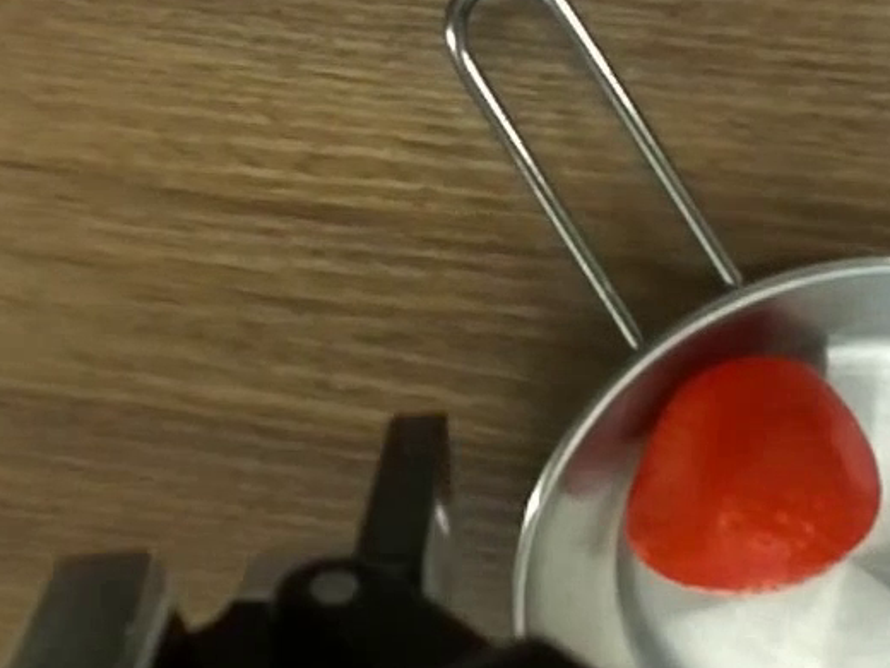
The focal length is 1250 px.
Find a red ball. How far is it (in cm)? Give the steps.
Location: (757, 489)
Endpoints: (724, 591), (799, 363)
Apparent span = √((799 − 724)² + (591 − 363)²) = 240 px
Actual span ≈ 4.2 cm
Depth = focal length × actual span ÷ apparent span = 1250 × 4.2 ÷ 240 = 21.9 cm
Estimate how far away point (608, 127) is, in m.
0.235
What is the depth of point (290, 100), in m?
0.234
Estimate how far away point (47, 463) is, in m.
0.252
